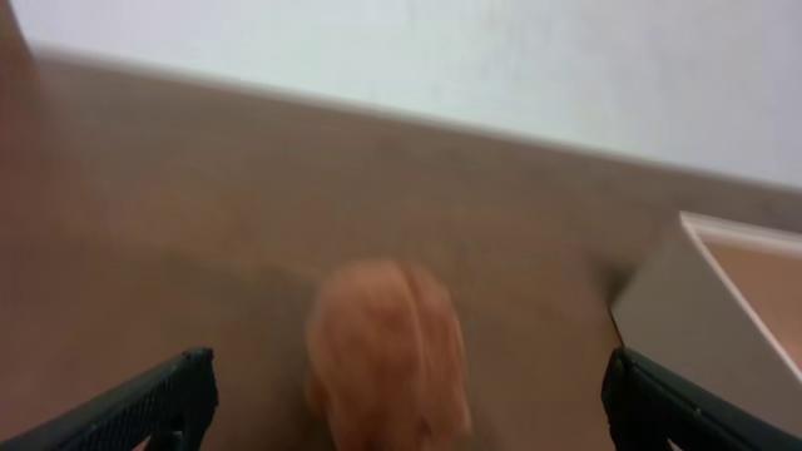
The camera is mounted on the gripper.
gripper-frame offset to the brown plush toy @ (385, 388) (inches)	left by 0.3, down by 2.9, forward by 2.4
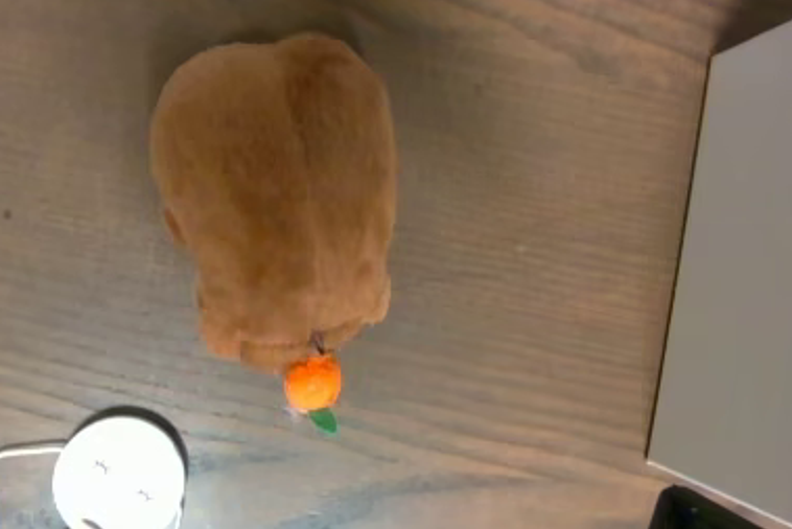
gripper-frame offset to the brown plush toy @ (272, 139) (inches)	left by 0.4, up by 0.9, forward by 4.9
